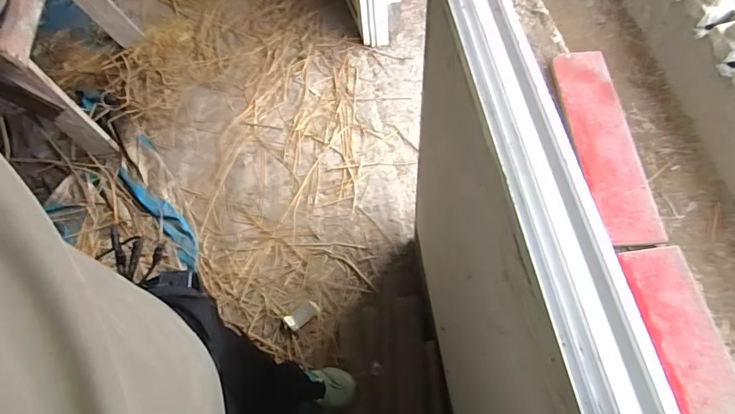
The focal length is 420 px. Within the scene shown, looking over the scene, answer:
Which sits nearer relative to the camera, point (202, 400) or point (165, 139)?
point (202, 400)

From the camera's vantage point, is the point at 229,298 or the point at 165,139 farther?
the point at 165,139

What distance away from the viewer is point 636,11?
1.820m

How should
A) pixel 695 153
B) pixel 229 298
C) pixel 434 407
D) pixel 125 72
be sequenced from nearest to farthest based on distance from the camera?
pixel 434 407 → pixel 229 298 → pixel 695 153 → pixel 125 72

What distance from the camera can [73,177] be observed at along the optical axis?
1.609 m

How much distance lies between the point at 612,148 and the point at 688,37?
1.614 metres

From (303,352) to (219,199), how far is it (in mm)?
650

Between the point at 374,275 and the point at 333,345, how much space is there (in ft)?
0.834

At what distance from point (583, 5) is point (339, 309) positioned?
1716 millimetres

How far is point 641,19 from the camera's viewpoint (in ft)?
5.938

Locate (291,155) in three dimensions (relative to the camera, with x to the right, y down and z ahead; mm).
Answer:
(-291, -199, 1626)

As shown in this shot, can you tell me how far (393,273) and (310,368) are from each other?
391 mm

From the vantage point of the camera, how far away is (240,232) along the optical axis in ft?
4.976

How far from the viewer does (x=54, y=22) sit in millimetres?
1966

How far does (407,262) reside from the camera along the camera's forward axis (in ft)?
4.703

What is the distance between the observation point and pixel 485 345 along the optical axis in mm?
593

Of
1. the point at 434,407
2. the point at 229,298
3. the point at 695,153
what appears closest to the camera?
the point at 434,407

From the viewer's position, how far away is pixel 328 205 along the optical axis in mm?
1536

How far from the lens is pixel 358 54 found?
1800mm

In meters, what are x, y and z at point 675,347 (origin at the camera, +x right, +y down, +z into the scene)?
(0.258, 0.117, 0.355)

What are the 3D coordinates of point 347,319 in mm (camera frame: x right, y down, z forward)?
(-64, 357, 1350)

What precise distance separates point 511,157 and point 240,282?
3.892 ft

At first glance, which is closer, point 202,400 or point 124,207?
point 202,400
